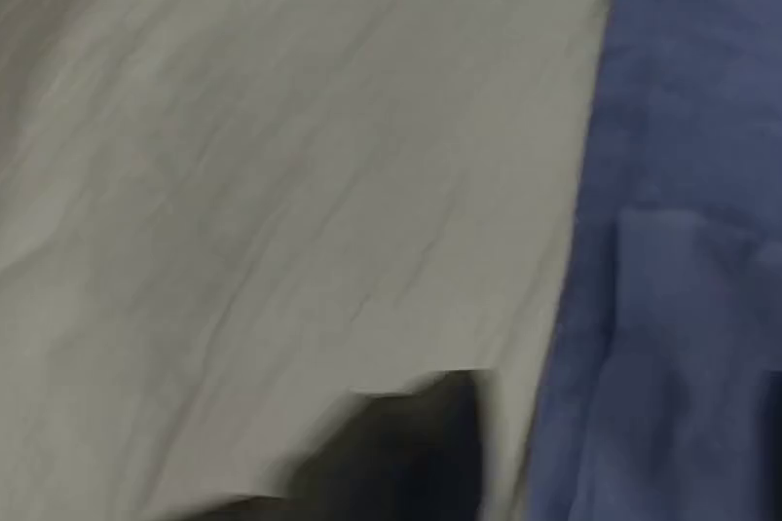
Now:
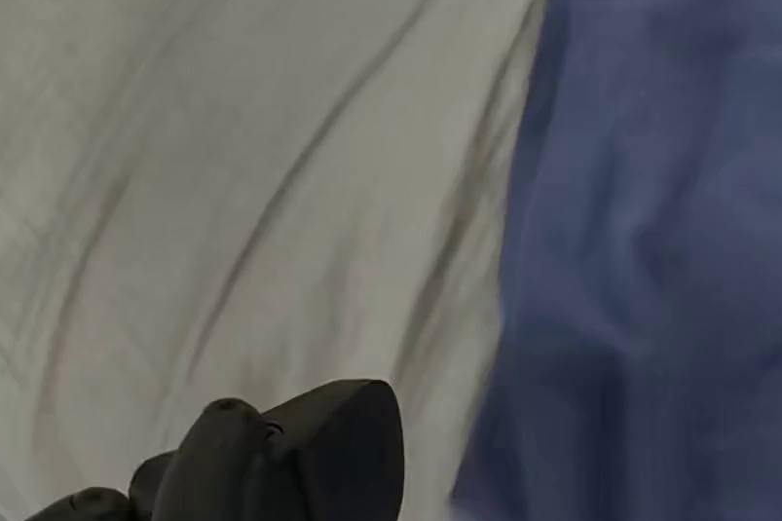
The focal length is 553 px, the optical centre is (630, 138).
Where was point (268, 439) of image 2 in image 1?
on the gripper
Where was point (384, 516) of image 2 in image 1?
on the gripper
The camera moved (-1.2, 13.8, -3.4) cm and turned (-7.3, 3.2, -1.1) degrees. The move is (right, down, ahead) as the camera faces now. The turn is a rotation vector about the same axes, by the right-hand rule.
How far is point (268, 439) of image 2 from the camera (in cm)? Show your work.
Match in image 1: it moves with the camera, so can't triangulate
Depth: about 6.2 cm
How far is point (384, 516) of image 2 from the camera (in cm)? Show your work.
Match in image 1: it moves with the camera, so can't triangulate
Depth: about 8.2 cm
